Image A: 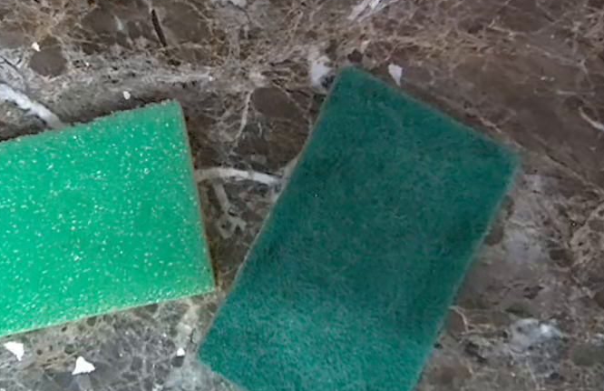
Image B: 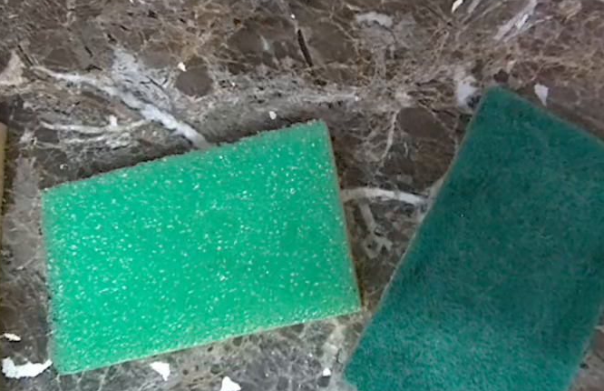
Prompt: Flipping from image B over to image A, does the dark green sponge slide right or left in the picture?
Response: left

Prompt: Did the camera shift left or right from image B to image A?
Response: right

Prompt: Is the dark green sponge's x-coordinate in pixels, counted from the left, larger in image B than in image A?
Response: yes

